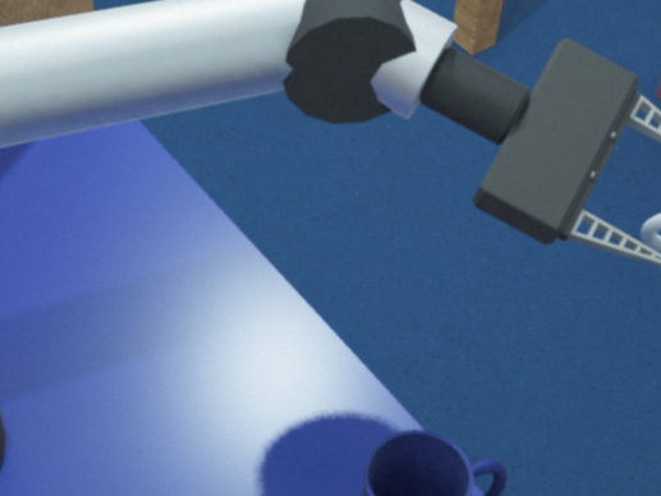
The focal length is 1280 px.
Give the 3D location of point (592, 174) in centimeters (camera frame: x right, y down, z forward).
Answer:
(17.3, -4.9, 84.3)

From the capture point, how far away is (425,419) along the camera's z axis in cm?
182.7

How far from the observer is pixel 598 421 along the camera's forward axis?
183.7 cm

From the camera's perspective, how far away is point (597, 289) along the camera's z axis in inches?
78.91

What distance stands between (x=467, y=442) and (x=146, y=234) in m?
0.825

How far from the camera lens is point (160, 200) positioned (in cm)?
114.4

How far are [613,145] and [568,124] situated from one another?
36mm

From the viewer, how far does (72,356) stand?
3.366 feet

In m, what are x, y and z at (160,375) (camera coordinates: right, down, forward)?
(-0.135, 0.101, 1.017)

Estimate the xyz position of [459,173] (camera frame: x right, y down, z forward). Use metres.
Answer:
(0.219, -0.127, 2.166)

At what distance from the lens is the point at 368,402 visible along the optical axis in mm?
1007

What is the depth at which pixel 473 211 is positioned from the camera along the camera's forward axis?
2.107 m

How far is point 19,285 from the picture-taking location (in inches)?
42.22

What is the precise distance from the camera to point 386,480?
898 mm
